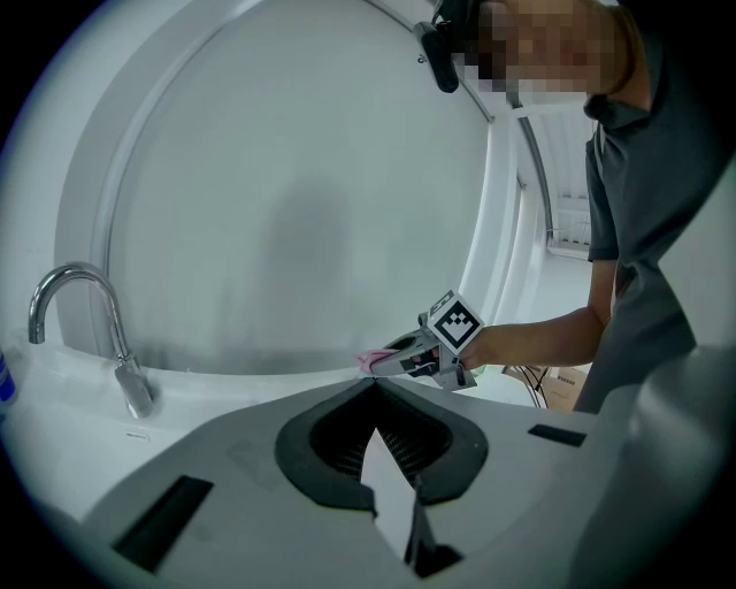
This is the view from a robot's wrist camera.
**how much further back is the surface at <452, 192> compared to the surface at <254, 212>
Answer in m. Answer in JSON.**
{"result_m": 0.414}

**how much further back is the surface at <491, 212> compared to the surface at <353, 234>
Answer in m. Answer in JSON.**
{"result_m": 0.366}

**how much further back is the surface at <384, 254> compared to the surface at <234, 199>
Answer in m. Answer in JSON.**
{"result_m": 0.315}

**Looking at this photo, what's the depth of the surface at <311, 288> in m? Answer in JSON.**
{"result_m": 0.542}

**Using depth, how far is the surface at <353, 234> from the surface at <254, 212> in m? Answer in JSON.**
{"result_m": 0.313}

